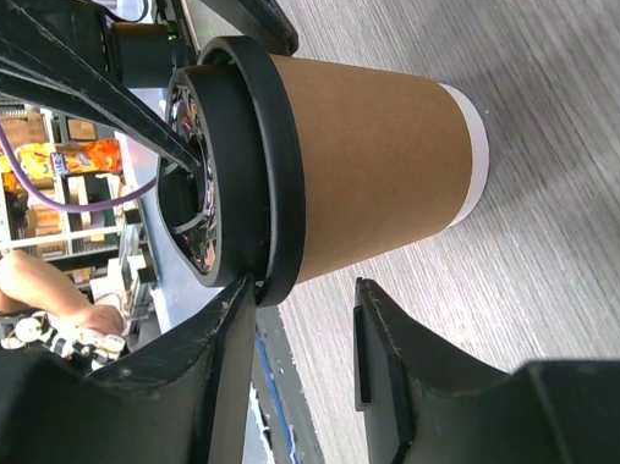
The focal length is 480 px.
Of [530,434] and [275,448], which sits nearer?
[530,434]

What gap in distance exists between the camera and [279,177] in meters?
0.123

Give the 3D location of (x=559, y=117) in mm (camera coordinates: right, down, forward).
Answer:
(80, -37, 152)

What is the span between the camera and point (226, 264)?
5.38 inches

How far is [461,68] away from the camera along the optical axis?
0.183 m

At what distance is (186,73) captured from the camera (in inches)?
5.50

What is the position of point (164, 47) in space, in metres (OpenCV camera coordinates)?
(-0.141, -0.179, 0.462)

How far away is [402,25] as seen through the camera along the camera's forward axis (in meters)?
0.208

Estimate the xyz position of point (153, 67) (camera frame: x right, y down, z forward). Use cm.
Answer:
(-15.1, -15.9, 46.3)

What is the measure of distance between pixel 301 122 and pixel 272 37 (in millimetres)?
43

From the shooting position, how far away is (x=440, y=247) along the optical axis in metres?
0.210

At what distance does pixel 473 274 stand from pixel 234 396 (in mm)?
130

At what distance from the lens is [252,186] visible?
0.419 ft

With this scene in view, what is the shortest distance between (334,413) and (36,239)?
145.23 inches

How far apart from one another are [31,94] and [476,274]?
0.579 feet

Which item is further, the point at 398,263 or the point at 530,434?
the point at 398,263

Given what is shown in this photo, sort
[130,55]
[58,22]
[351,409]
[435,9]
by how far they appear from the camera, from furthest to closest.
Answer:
[130,55]
[58,22]
[351,409]
[435,9]

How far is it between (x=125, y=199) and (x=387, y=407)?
41.5cm

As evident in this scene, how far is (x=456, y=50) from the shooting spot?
0.184 metres

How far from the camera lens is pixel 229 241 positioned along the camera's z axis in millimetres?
131

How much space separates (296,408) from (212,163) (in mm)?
302

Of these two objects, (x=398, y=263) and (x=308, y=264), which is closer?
(x=308, y=264)

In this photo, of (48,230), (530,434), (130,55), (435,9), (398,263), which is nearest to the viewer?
(530,434)
